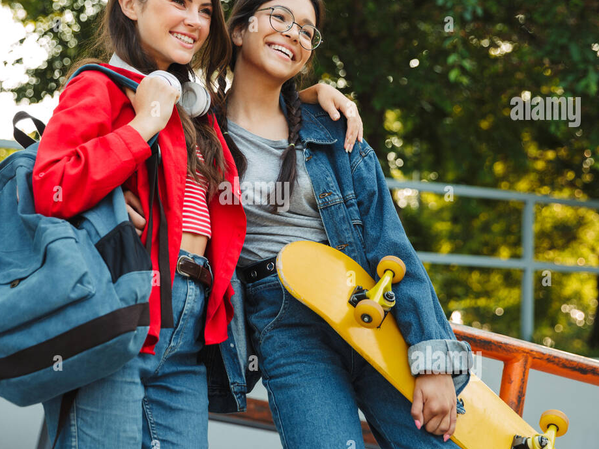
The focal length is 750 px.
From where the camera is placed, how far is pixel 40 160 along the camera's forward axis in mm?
1429

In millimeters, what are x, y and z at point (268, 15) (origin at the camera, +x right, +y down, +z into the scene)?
(-87, -580, 2083)

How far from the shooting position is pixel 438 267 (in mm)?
8460

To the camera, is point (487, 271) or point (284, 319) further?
point (487, 271)

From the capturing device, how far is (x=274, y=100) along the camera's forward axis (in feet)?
7.00

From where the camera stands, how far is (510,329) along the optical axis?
1008 cm

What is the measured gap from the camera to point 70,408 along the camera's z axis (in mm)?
1467

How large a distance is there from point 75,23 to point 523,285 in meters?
4.32

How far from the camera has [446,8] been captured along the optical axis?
19.7 ft

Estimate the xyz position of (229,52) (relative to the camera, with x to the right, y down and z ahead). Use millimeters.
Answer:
(-193, -472, 2049)

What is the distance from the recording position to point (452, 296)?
8873 mm

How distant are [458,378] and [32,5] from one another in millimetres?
6718

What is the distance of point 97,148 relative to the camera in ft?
4.75

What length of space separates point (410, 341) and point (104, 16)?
114cm

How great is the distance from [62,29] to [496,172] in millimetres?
5439

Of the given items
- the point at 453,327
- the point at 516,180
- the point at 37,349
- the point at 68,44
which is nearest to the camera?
the point at 37,349

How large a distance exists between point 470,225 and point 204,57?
7.31m

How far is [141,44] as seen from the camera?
1.87 m

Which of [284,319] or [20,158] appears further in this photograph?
[284,319]

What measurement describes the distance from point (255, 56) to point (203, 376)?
0.89m

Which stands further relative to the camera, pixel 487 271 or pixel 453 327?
pixel 487 271

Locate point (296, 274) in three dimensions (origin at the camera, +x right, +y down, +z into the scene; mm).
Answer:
(-7, 118, 1782)

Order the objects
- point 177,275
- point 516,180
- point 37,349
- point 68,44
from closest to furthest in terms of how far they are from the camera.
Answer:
1. point 37,349
2. point 177,275
3. point 68,44
4. point 516,180
